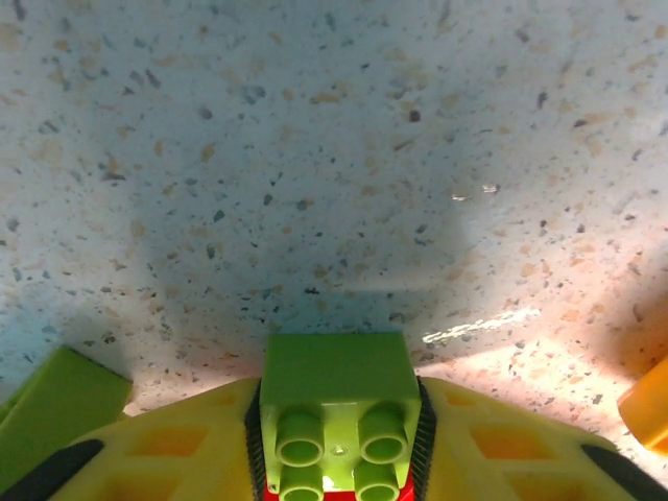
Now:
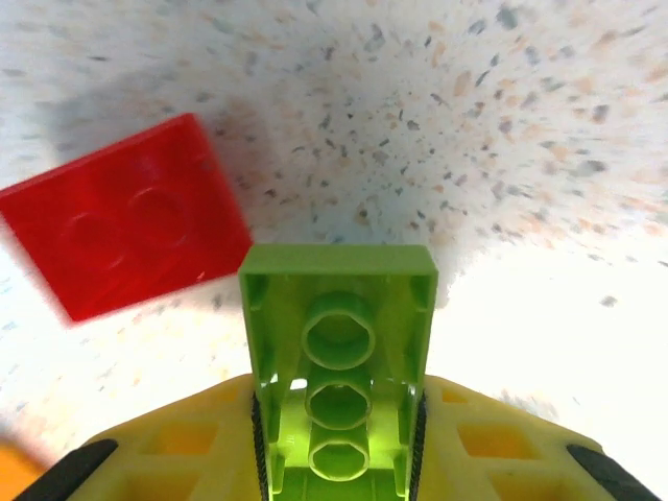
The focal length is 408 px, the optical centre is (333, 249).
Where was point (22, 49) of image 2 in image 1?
out of view
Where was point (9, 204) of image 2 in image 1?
out of view
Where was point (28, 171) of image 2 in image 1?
out of view
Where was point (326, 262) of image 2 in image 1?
moved
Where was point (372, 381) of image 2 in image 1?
moved
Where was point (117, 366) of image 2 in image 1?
out of view
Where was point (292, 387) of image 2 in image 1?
moved
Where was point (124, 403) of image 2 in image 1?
out of view
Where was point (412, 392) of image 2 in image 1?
on the gripper
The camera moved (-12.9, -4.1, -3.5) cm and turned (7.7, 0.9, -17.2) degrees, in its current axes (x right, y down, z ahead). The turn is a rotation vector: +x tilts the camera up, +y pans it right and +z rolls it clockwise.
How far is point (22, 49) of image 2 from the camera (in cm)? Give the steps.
In image 1: out of view, so can't triangulate
Estimated depth ≈ 9.1 cm
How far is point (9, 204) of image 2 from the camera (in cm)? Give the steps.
In image 1: out of view, so can't triangulate
Estimated depth ≈ 8.1 cm
